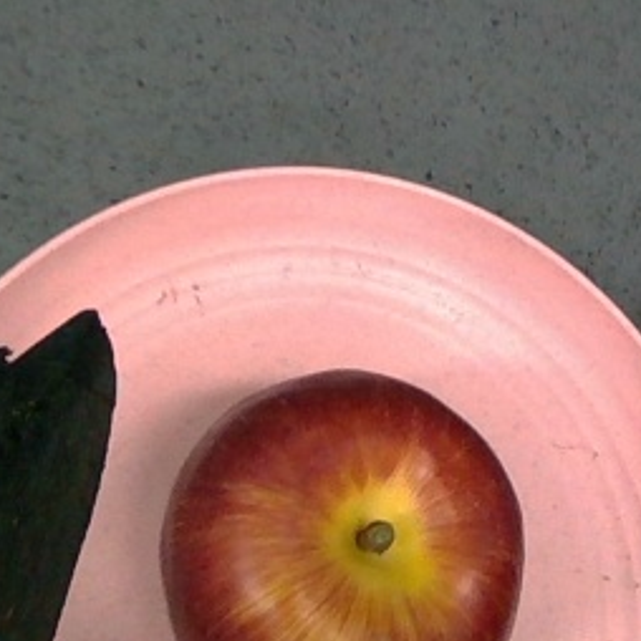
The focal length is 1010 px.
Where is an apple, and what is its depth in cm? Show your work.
Pixel: (344, 516)
Edge pixels: (166, 599), (520, 528)
Size in the image = sqrt((520 - 166)^2 + (599 - 528)^2) = 361 px
Physical size ≈ 7.4 cm
Distance = focal length * physical size / size in the image = 1010 * 7.4 / 361 = 20.7 cm
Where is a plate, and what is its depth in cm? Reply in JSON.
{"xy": [243, 281], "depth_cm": 29.7}
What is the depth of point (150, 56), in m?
0.34
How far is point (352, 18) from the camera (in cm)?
37.6
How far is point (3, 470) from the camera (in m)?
0.08
